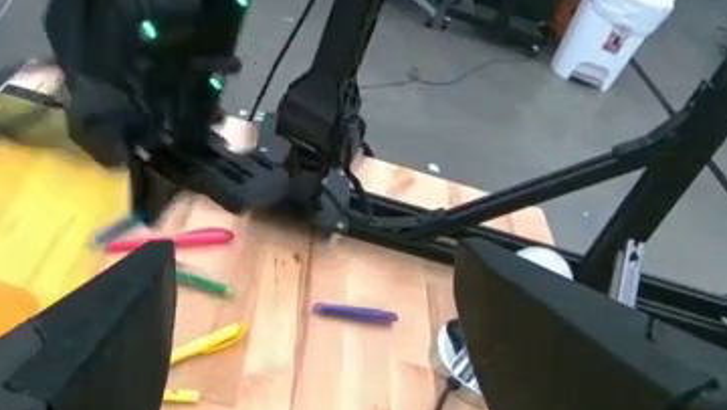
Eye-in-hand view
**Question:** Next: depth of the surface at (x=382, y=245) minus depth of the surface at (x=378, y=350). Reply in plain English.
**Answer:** Looks like 13 centimetres.

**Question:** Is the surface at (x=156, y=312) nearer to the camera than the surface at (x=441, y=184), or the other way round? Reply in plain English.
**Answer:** The surface at (x=156, y=312) is closest.

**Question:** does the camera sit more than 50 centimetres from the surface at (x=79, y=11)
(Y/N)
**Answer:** N

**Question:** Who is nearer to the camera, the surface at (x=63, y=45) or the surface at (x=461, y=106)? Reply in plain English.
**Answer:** That's the surface at (x=63, y=45).

